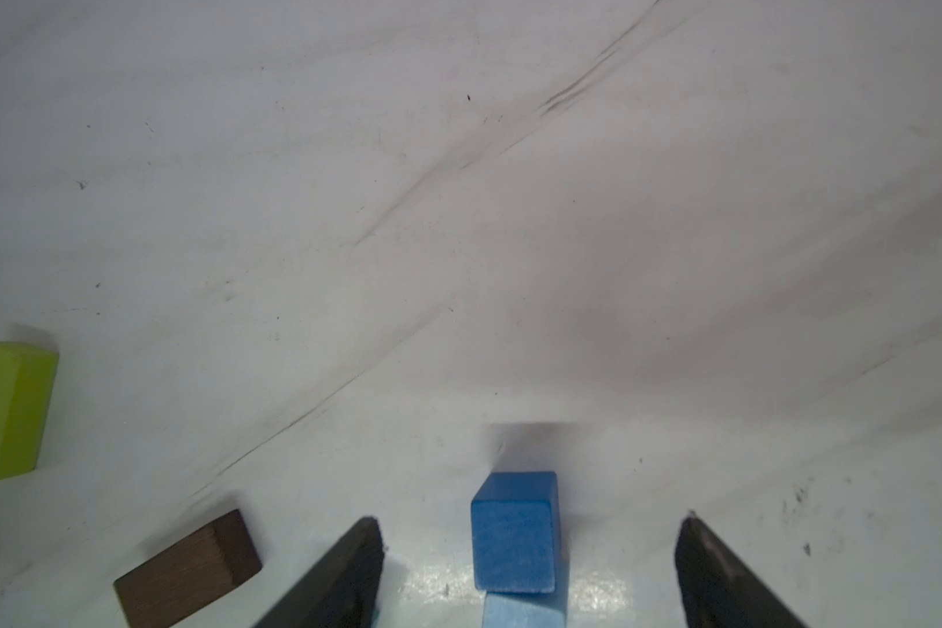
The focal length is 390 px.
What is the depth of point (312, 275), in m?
0.186
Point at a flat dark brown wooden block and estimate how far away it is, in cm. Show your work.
Location: (186, 575)
Edges: (169, 546), (205, 606)
Span in the image = √((205 − 169)² + (606 − 546)²) = 70 px
Actual span ≈ 3.0 cm
Depth = focal length × actual span / span in the image = 390 × 3.0 / 70 = 16.7 cm
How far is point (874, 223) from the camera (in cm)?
15.2
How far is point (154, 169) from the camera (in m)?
0.203
